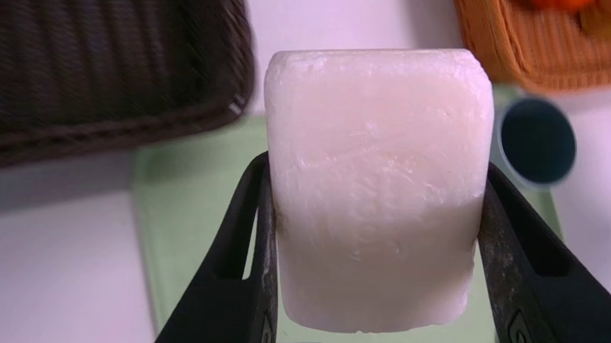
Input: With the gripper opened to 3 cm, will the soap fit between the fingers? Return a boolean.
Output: false
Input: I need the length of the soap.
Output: about 8.7 cm
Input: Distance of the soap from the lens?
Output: about 10.0 cm
